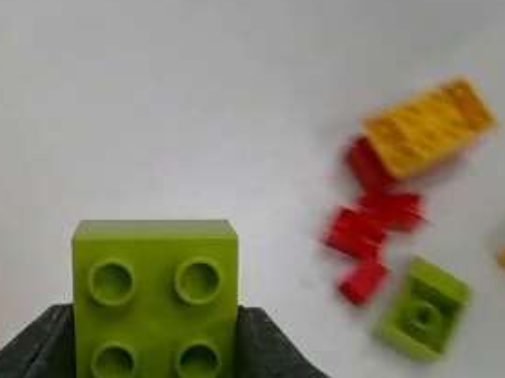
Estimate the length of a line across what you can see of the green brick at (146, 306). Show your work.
True size ~ 3.1 cm
Edge pixels: (75, 306), (237, 306)
Apparent size = 237 - 75 = 162 px
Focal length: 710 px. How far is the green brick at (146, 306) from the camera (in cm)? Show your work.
Depth = focal length * true size / apparent size = 710 * 3.1 / 162 = 13.6 cm
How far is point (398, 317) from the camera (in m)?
0.344
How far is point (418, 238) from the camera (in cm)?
37.4
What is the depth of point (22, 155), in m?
0.369
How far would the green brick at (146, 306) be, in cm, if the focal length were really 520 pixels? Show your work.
Depth = focal length * true size / apparent size = 520 * 3.1 / 162 = 10.0 cm
